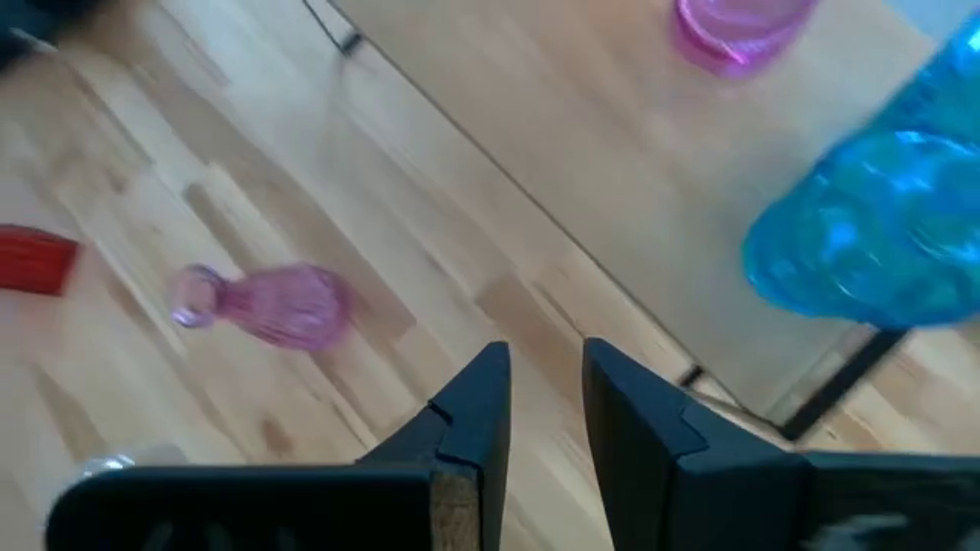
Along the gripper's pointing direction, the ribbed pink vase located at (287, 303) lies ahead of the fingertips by 0.216 m.
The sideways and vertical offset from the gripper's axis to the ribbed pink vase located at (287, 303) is 0.157 m to the left and 0.083 m down.
